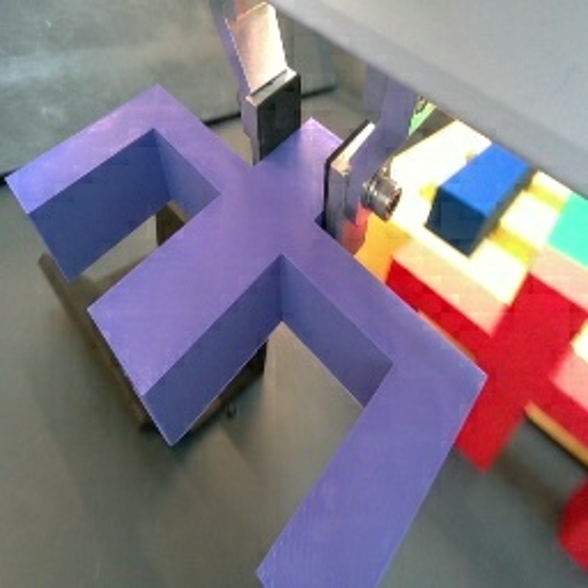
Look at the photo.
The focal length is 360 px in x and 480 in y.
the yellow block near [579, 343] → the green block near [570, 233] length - 6.3 cm
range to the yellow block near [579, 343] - 21.7 cm
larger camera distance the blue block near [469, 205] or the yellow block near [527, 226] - the yellow block
